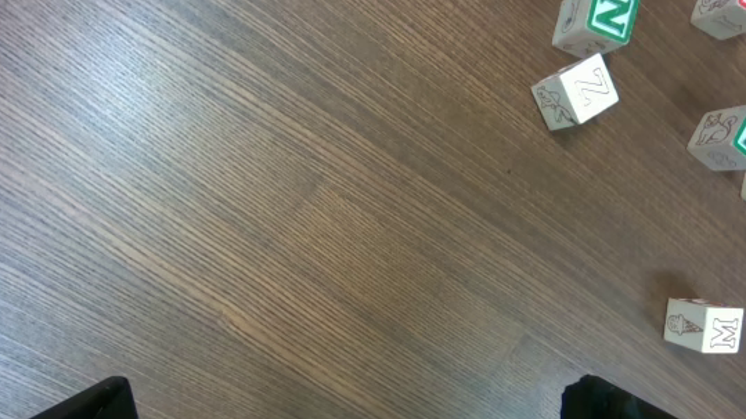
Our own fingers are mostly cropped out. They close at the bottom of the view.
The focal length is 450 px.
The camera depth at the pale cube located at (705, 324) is 28.4 cm.
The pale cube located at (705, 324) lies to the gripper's right.
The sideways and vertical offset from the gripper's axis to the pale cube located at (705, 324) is 22.3 cm to the right and 10.0 cm down.
